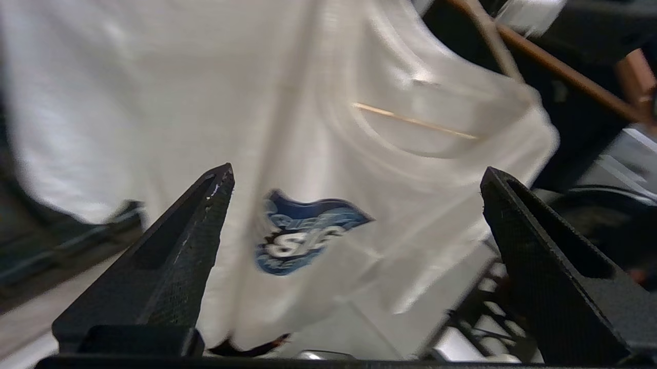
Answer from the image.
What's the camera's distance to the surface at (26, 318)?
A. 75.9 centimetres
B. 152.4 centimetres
A.
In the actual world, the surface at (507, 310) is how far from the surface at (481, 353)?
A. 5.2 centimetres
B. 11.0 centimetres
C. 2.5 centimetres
B.
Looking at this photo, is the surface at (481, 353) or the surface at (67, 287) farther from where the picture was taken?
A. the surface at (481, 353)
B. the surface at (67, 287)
B.
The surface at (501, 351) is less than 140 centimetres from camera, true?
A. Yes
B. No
A.
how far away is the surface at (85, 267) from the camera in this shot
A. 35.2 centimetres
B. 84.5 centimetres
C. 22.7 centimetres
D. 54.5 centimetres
B.
